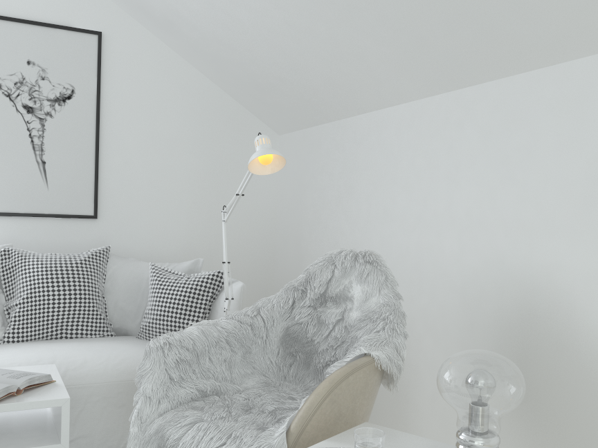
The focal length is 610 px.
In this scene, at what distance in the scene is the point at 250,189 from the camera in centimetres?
397

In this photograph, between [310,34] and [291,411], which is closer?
[291,411]

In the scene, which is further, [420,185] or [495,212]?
[420,185]

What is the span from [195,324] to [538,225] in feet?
4.06

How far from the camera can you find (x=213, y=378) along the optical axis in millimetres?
2019

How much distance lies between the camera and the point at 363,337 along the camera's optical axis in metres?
1.99

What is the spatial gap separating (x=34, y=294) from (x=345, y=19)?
1.88m

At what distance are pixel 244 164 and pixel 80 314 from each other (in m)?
1.49

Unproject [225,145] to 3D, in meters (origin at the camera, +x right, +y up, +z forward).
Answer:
(-0.47, 0.50, 3.89)

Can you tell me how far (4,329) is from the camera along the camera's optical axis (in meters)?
2.80

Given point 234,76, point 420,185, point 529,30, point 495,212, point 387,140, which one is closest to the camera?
point 529,30

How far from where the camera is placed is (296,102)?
11.4 feet

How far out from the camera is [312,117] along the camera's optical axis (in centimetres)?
352

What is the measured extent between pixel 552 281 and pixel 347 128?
4.99 feet

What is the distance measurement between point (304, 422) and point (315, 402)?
0.19ft

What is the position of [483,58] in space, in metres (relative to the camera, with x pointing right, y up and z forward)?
(0.68, 0.61, 2.27)

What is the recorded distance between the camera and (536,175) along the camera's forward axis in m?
2.16

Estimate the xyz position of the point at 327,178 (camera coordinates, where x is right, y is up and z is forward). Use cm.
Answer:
(16, 26, 347)

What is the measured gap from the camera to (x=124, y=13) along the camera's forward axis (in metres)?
3.59

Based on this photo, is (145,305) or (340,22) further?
(145,305)

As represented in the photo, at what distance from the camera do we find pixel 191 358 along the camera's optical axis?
199cm

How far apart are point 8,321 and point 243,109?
1.90 m

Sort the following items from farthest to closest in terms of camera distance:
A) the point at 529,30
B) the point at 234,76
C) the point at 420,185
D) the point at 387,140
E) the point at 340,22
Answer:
the point at 234,76, the point at 387,140, the point at 420,185, the point at 340,22, the point at 529,30
